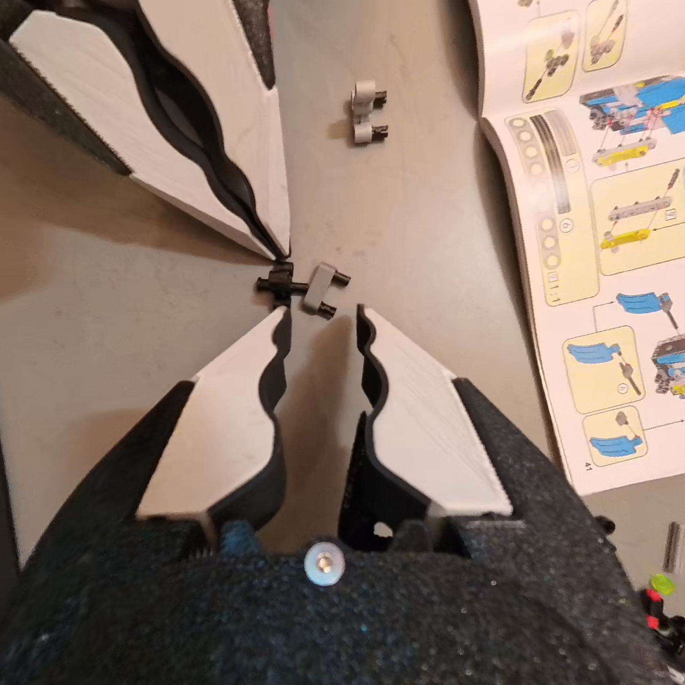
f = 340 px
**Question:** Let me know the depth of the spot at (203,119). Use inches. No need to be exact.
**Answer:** approx. 6 inches

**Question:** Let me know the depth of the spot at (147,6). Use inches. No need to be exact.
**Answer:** approx. 4 inches

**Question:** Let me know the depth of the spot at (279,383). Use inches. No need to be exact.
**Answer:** approx. 4 inches

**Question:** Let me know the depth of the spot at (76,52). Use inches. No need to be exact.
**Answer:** approx. 4 inches

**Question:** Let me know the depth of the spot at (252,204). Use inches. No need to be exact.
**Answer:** approx. 5 inches

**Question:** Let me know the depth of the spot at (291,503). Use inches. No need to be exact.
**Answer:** approx. 7 inches

